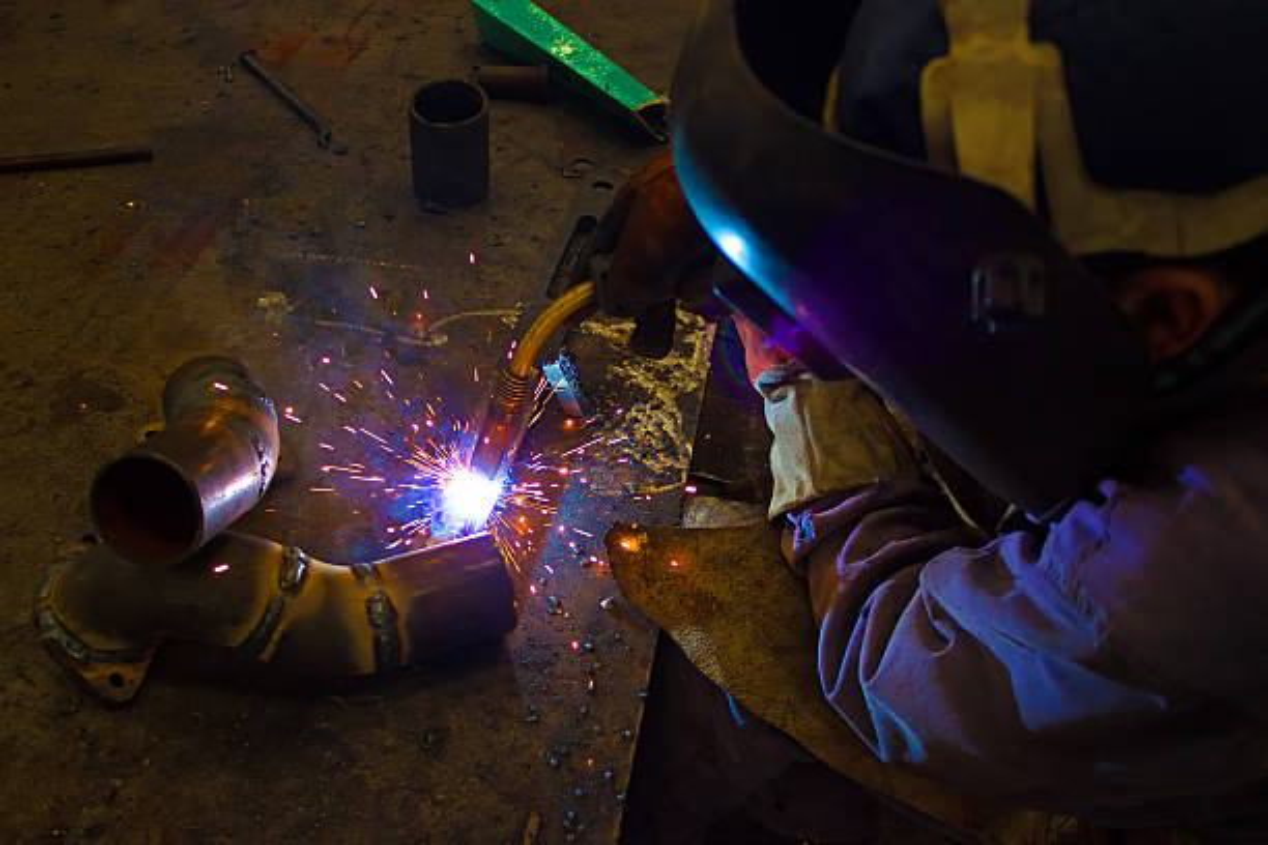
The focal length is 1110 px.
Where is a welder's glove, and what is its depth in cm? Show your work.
Location: (649, 255)
Edge pixels: (649, 353), (659, 154)
Apparent span = √((659 - 649)² + (353 - 154)²) = 199 px
Physical span ≈ 10.5 cm
Distance from the camera = focal length × physical span / apparent span = 1110 × 10.5 / 199 = 58.6 cm
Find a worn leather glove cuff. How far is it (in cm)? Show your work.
Location: (827, 438)
Edge pixels: (757, 388), (914, 469)
Apparent span = √((914 - 757)² + (469 - 388)²) = 177 px
Physical span ≈ 9.5 cm
Distance from the camera = focal length × physical span / apparent span = 1110 × 9.5 / 177 = 59.6 cm
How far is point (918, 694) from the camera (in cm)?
46.8
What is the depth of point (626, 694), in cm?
68.4
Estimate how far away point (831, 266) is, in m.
0.400
